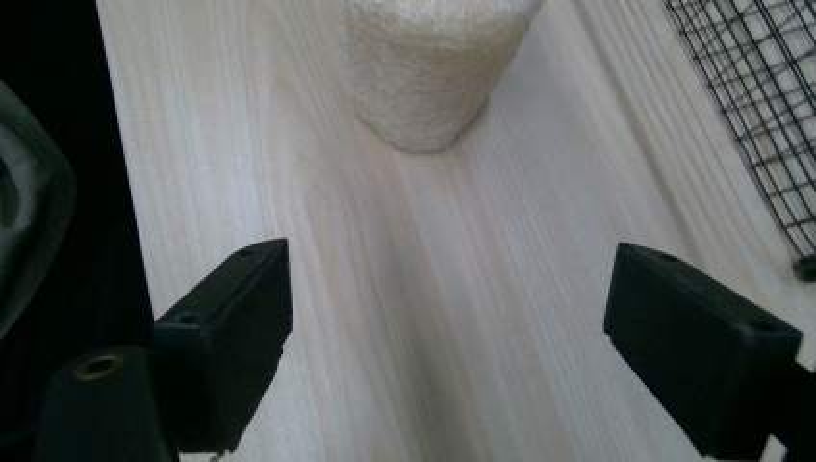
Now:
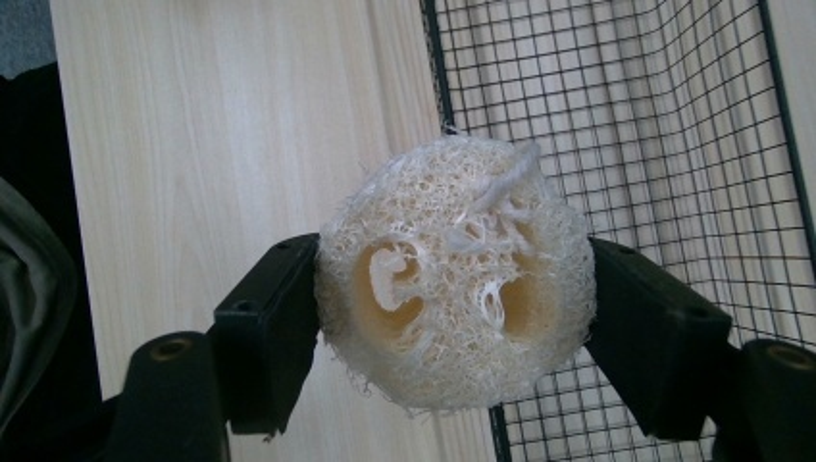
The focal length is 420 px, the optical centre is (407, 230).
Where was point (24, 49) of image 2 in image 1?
out of view
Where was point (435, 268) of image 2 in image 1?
out of view
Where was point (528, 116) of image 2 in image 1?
out of view
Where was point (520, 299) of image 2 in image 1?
out of view
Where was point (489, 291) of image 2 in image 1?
out of view
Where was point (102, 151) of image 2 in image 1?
out of view
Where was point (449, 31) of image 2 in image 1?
out of view
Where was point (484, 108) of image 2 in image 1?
out of view
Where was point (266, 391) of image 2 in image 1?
on the gripper
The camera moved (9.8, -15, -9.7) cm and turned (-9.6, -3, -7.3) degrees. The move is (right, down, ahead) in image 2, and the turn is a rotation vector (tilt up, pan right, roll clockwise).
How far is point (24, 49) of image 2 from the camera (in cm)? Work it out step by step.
In image 1: out of view, so can't triangulate
Depth ≈ 79.8 cm
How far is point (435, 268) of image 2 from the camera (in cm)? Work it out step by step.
In image 1: out of view, so can't triangulate
Depth ≈ 7.4 cm
